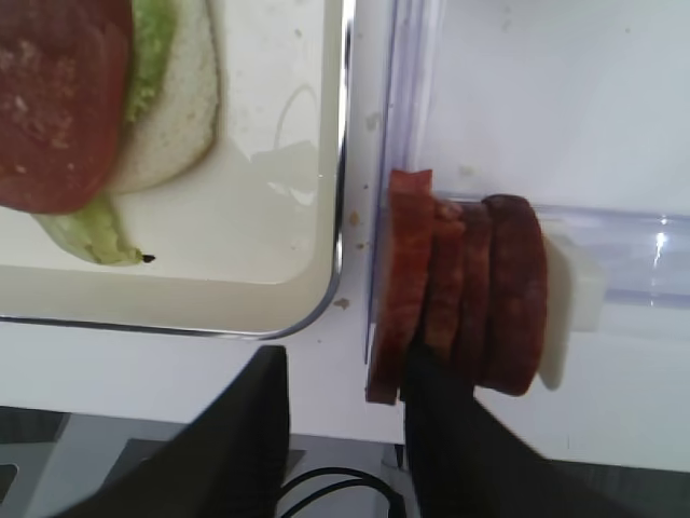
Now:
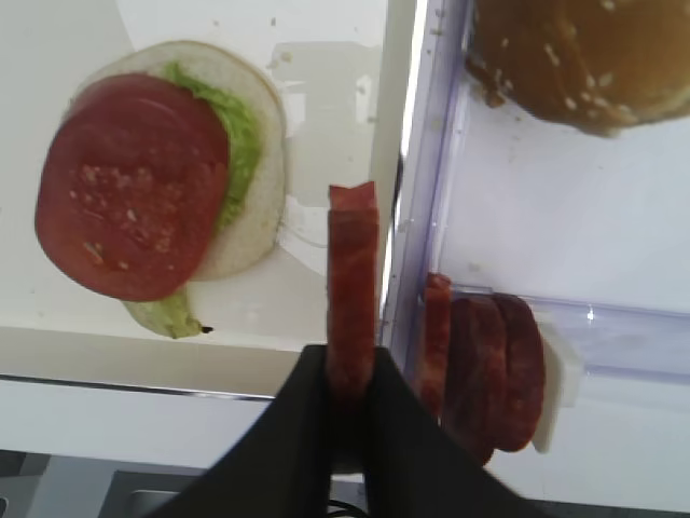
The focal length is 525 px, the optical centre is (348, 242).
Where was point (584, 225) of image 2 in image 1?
[606, 106]
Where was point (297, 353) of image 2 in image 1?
[256, 285]
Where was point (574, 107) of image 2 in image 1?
out of view
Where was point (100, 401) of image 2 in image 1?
[44, 345]
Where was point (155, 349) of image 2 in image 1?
[92, 281]
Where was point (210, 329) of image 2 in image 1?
[152, 258]
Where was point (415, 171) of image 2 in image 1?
[380, 44]
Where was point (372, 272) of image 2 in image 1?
moved
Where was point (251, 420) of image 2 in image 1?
[212, 366]
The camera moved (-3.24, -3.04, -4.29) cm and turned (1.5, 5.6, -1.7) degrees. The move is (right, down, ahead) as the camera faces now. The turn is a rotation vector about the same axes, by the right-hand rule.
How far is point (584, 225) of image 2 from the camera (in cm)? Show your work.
Match in image 1: (606, 106)
Lens distortion: small
Without the rotation = (606, 106) rotated by (-1.5, -5.6, 1.7) degrees = (547, 132)
Parallax in y = 132 - 225 = -93 px
Pixels from centre = 132 - 242 = -110 px
Depth = (focal length · move down - pixels from centre · move ahead) / parallax = (525 · (-3.04) - (-110) · (-4.29)) / (-93) = (-1596 - 471.9) / (-93) = -2067.9 / (-93) = 22.2 cm
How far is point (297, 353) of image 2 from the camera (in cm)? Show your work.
Match in image 1: (256, 285)
Lens distortion: small
Without the rotation = (256, 285) rotated by (-1.5, -5.6, 1.7) degrees = (200, 296)
Parallax in x = 200 - 297 = -97 px
Pixels from centre = 200 - 348 = -148 px
Depth = (focal length · move right - pixels from centre · move ahead) / parallax = (525 · (-3.24) - (-148) · (-4.29)) / (-97) = (-1701 - 634.92) / (-97) = -2335.92 / (-97) = 24.1 cm
